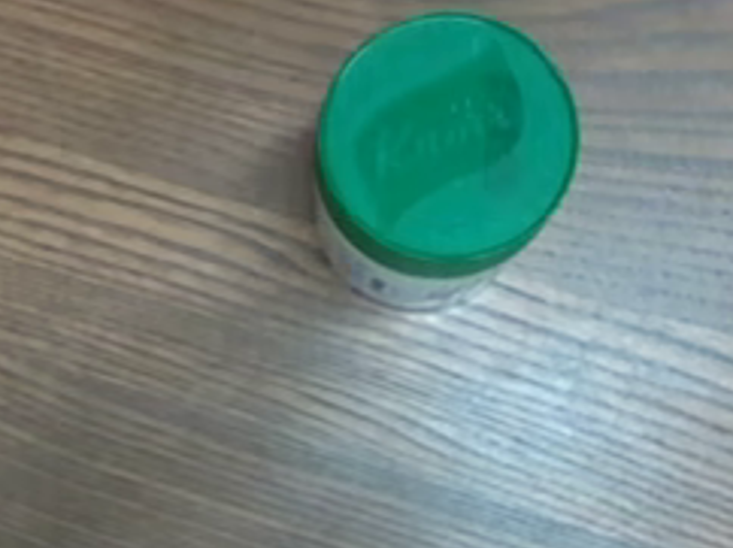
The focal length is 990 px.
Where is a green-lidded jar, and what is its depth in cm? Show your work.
Location: (446, 143)
Edge pixels: (316, 160), (577, 160)
Size in the image = 577 − 316 = 261 px
Physical size ≈ 6.4 cm
Distance from the camera = focal length × physical size / size in the image = 990 × 6.4 / 261 = 24.3 cm
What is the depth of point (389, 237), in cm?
24.5
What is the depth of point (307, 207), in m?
0.33
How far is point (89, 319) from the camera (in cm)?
33.2
